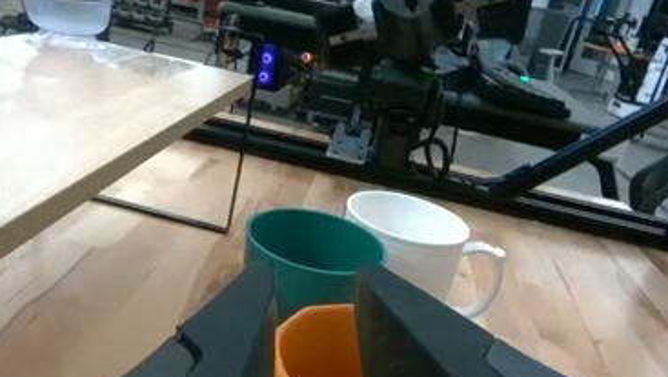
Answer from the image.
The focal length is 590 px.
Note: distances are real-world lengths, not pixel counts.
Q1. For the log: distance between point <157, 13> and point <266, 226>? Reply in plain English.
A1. The direct distance between point <157, 13> and point <266, 226> works out to 350.3cm.

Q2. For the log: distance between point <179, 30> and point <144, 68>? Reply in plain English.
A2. The direct distance between point <179, 30> and point <144, 68> works out to 339.9cm.

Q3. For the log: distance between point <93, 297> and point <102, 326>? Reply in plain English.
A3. The direct distance between point <93, 297> and point <102, 326> works out to 3.3cm.

